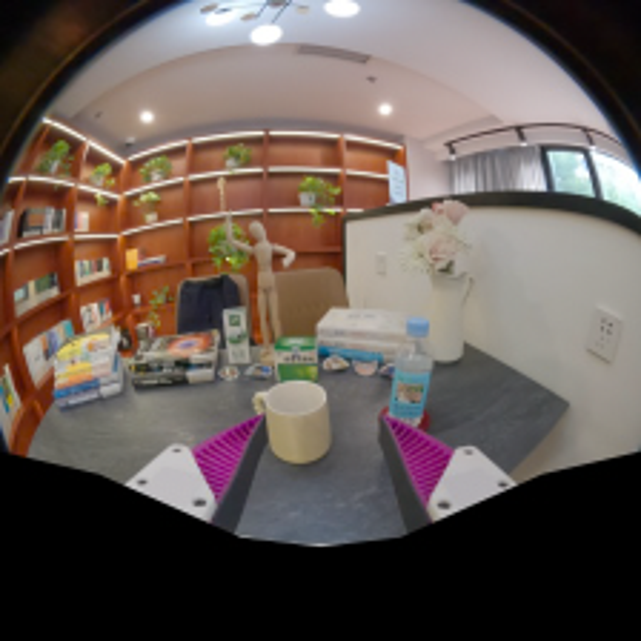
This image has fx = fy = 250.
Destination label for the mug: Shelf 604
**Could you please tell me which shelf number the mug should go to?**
The mug should go to shelf 604.

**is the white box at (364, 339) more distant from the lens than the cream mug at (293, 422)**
Yes

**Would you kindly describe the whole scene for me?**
A gripper with purple ridged fingers is reaching over a dark grey table that holds a mug, a bottle, books, boxes and a vase of flowers. Behind the table are chairs and tall brown shelves with books and green potted plants. Lights shine from the ceiling, and there is a window with a grey curtain on the right.

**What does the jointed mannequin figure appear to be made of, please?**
The mannequin figure appears to be made of wood.

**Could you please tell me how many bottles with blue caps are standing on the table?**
There is one bottle with a blue cap on the table.

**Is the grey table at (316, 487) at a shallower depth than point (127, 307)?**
Yes

